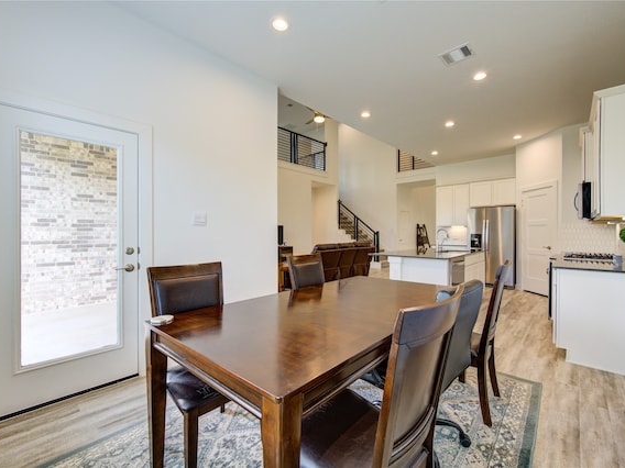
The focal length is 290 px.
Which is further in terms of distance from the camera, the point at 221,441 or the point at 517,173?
the point at 517,173

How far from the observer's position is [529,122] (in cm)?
454

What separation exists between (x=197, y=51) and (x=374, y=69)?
1793 mm

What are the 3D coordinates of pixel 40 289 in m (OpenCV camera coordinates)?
(-1.86, 0.38, 2.06)

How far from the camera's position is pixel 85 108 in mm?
2203

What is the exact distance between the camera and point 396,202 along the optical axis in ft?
31.6

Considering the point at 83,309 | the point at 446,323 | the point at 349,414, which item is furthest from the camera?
the point at 83,309

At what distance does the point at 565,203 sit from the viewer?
188 inches

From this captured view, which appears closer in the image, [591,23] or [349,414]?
[349,414]

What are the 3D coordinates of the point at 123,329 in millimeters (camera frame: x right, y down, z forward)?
(-1506, 763, 2390)

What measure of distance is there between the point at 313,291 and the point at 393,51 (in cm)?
241

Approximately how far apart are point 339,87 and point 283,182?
3704 mm

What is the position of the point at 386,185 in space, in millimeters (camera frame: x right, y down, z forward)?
(2534, -1656, 9920)

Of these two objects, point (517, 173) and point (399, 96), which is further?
point (517, 173)

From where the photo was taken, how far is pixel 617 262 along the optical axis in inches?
101

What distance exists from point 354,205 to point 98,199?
9.30 meters

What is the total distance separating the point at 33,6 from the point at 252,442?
10.2ft

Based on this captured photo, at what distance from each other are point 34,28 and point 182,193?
1400mm

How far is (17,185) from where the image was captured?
1.96m

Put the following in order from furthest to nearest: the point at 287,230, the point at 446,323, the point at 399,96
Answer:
the point at 287,230, the point at 399,96, the point at 446,323

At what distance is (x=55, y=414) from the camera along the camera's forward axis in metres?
1.96

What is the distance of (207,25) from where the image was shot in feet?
8.28

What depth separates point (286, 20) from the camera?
2415mm
